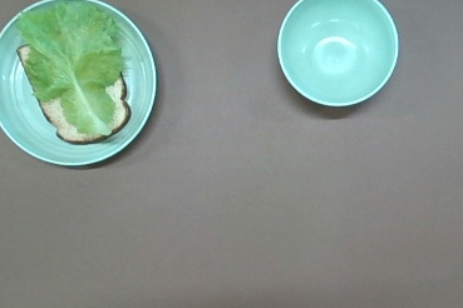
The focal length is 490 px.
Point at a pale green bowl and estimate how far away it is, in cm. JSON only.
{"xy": [338, 39], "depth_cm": 58.4}
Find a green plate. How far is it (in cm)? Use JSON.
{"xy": [14, 105], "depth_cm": 57.9}
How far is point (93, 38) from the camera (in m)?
0.560
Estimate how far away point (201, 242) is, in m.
0.603
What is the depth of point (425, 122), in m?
0.602
